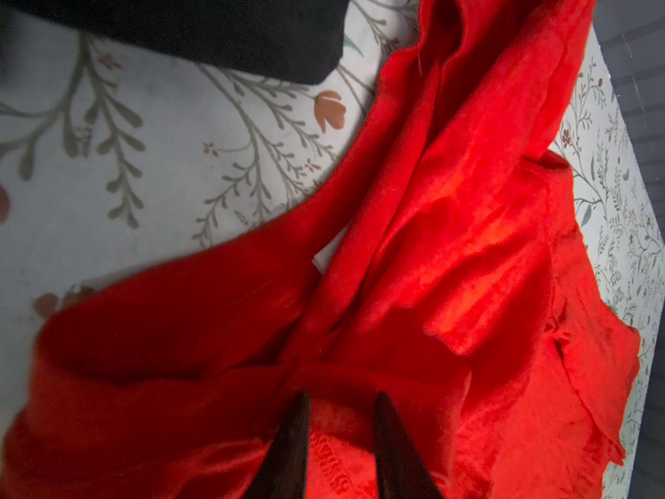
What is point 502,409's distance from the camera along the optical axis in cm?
15.0

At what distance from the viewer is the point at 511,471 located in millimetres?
223

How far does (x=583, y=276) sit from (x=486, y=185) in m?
0.193

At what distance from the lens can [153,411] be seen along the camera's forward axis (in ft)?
0.246

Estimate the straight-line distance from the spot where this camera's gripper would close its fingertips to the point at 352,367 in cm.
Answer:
1.6

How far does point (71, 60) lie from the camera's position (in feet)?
0.241

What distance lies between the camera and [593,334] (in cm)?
26.0

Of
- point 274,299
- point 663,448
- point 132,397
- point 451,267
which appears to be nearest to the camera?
point 132,397

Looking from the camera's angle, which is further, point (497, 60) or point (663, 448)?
point (663, 448)

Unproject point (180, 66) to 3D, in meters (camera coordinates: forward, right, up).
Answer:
(0.086, -0.046, 0.052)

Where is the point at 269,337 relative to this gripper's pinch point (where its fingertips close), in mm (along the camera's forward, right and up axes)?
(2, -24, 23)

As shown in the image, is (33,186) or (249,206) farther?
(249,206)

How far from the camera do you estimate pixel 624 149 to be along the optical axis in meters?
0.328

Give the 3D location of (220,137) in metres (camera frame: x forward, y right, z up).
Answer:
(0.093, -0.037, 0.035)

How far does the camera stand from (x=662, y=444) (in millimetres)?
502

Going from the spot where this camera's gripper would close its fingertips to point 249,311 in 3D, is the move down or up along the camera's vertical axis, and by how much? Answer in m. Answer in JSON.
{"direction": "up", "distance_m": 0.032}

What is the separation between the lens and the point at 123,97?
0.080 m

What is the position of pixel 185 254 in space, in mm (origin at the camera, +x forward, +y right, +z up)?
(90, -47, -1)

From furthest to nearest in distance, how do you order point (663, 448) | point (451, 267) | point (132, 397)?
point (663, 448) > point (451, 267) > point (132, 397)

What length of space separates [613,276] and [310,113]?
44.0 cm

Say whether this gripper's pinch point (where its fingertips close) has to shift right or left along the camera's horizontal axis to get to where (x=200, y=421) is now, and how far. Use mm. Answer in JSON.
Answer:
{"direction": "left", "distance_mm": 41}

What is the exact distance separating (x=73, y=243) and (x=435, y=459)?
0.437 feet

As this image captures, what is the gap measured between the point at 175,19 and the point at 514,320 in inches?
8.07

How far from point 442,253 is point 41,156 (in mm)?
141

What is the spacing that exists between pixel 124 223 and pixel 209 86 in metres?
0.047

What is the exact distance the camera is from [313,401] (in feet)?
0.323
